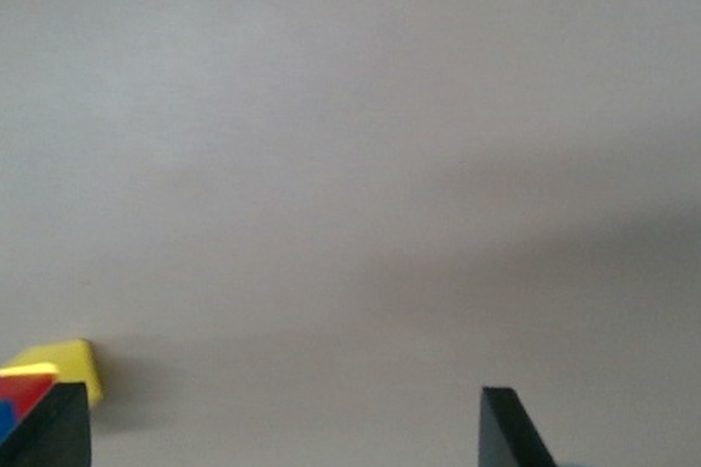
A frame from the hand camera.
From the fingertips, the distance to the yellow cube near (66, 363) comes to 40 cm.
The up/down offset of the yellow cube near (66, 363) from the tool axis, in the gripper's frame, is 13 cm down.
